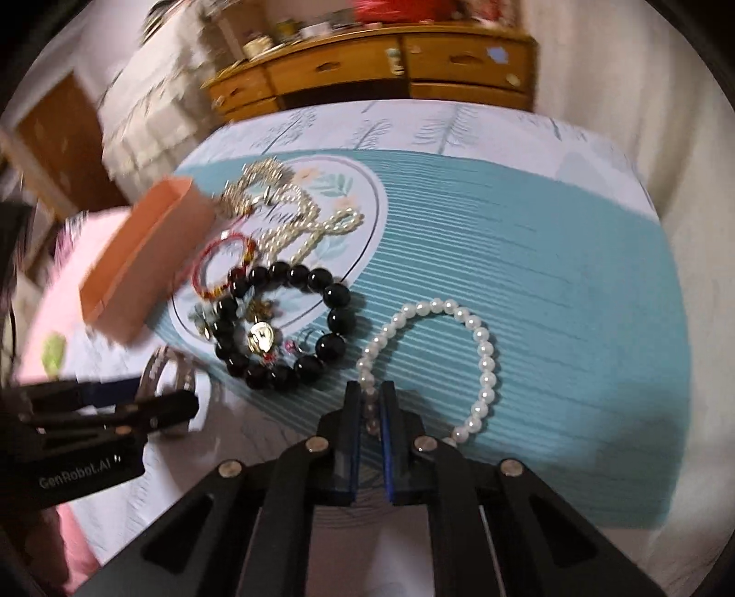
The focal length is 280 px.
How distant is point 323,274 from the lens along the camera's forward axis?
156 mm

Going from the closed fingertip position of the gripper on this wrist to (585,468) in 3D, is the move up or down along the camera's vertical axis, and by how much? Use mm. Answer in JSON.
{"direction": "down", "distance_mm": 37}

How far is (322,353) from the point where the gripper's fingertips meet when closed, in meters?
0.031

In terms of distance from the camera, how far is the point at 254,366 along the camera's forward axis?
0.140m

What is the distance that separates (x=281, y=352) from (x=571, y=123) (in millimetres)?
524

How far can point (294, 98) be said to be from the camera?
2.460ft

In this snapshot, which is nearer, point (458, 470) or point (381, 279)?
point (458, 470)

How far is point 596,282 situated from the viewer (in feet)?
0.423

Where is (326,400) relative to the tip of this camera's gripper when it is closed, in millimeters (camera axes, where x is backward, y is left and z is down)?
(-6, 23, 6)

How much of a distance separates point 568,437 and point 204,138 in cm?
147.4

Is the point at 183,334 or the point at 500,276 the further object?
the point at 183,334

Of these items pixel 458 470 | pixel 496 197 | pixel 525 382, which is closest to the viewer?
pixel 458 470

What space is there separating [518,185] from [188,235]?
0.283m

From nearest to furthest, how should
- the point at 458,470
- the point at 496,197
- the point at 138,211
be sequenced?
the point at 458,470
the point at 496,197
the point at 138,211

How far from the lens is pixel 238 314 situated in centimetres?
16.8

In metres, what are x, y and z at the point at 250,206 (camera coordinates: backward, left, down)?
(-0.222, 0.107, -0.097)

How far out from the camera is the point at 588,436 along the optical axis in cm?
9.6

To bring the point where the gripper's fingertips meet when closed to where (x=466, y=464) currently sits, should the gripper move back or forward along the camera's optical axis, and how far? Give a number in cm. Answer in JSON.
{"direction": "back", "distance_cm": 6.5}

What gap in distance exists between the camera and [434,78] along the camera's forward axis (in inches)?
21.84

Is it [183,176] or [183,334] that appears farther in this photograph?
[183,176]

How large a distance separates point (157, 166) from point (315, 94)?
43.21 inches

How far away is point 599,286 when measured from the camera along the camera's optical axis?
12.7cm

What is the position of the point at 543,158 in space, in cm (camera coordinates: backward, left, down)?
(-18.5, -15.5, -14.0)

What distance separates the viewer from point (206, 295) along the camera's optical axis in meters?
0.181

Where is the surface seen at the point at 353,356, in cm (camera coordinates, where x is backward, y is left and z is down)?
(-14.3, 0.8, 2.1)

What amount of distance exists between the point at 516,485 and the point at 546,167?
9.40 inches

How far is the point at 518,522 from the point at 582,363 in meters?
0.108
